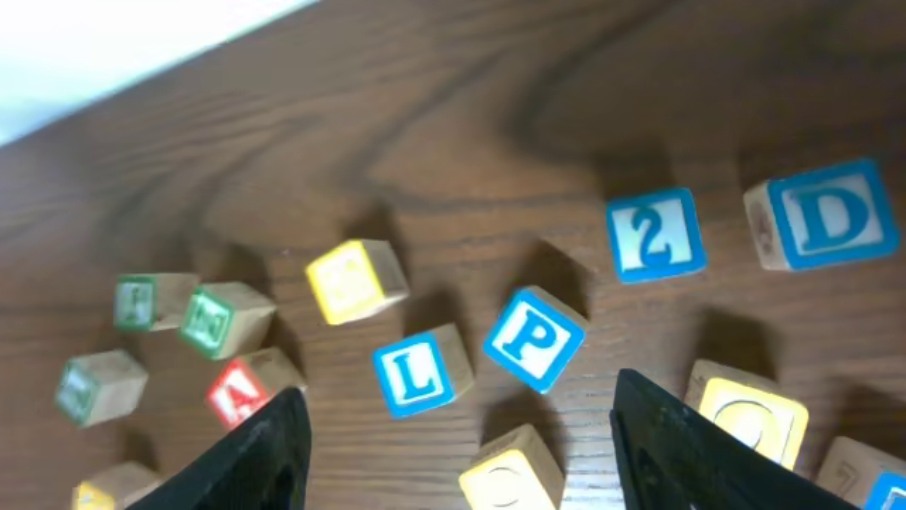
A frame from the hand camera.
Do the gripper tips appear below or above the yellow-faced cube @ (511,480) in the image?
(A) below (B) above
B
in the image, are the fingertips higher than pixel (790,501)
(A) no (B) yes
B
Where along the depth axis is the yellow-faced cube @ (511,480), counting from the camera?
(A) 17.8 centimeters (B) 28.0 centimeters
A
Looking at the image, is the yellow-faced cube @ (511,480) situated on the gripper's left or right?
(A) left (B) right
B
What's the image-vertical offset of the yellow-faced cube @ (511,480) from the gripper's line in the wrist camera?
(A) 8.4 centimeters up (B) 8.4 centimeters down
B
